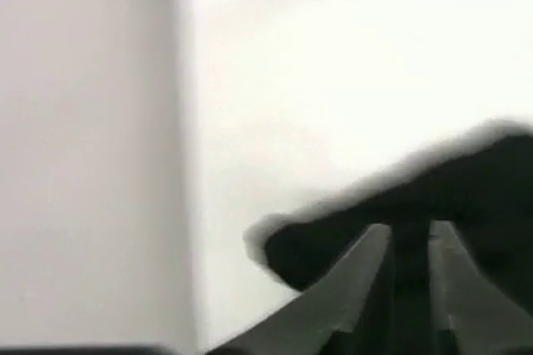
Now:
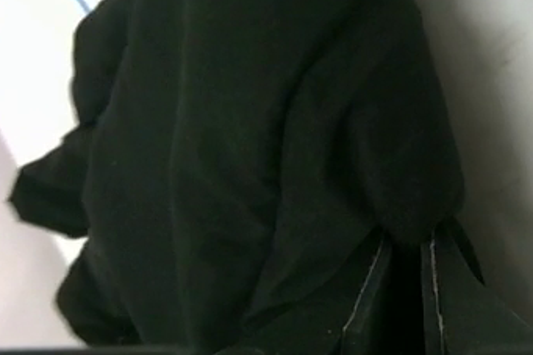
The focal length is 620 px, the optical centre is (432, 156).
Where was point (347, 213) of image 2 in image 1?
moved
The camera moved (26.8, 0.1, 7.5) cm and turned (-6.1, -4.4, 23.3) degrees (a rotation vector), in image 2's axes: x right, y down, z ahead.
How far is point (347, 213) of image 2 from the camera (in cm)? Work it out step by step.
Match in image 1: it moved, so can't triangulate
Depth ~ 14.4 cm
